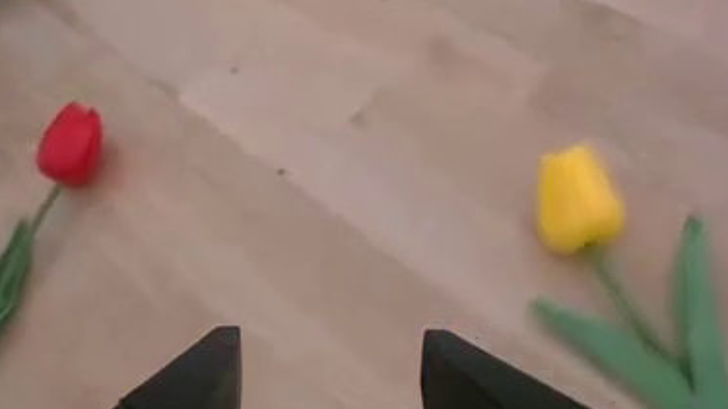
With the yellow tulip seen at column 577, row 196 as the goal, is the required motion of the red tulip seen at column 68, row 142 to the left or to the right in the image?
Right
Is the red tulip seen at column 68, row 142 less than 1.7cm wide?
No
